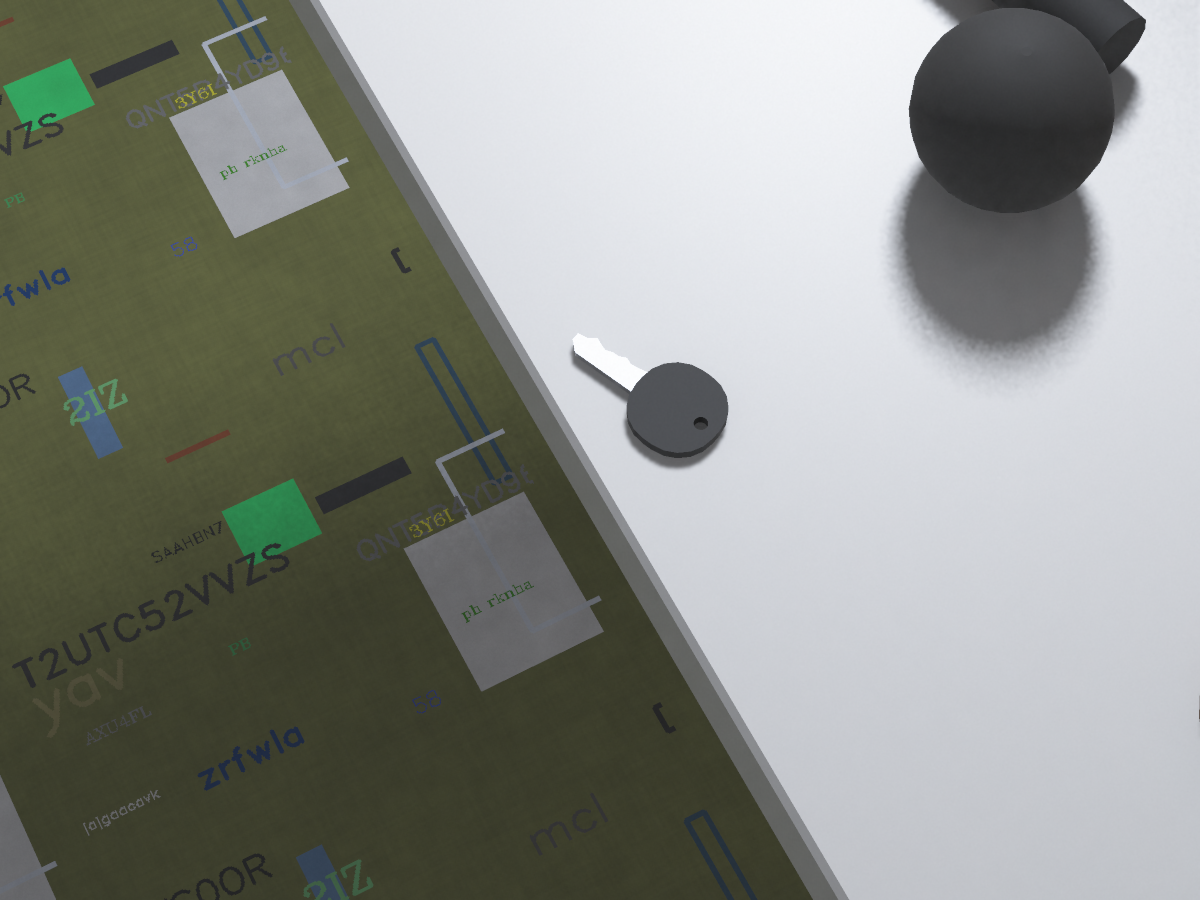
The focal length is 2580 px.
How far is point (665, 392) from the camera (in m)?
0.709
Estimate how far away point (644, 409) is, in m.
0.707
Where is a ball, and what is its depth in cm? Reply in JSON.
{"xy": [1011, 110], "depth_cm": 69.3}
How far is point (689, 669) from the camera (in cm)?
69.4
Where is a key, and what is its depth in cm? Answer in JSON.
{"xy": [663, 400], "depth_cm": 70.8}
